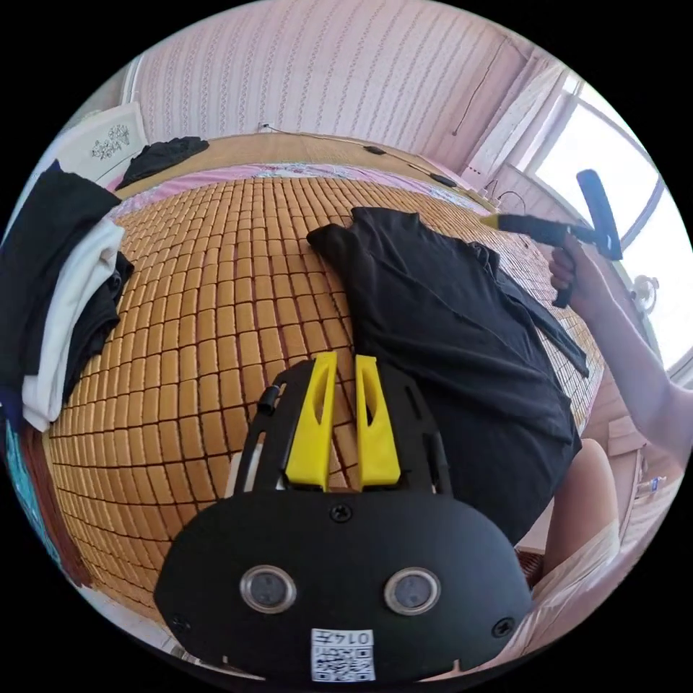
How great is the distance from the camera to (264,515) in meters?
0.042

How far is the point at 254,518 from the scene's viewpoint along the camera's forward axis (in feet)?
0.135

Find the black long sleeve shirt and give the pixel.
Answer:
(447, 340)
